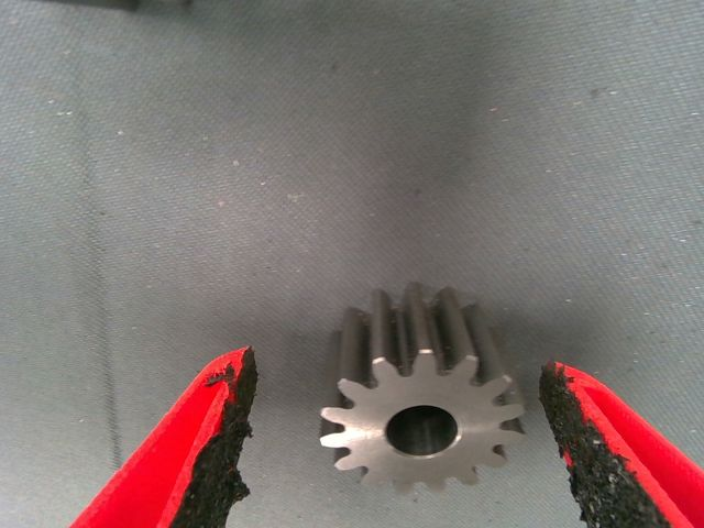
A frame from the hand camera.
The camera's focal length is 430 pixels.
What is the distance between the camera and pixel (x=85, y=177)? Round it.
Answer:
0.09 meters
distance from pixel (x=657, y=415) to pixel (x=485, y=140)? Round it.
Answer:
0.10 meters
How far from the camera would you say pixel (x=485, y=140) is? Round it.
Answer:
0.09 meters
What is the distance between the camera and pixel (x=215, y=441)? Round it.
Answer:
0.07 meters
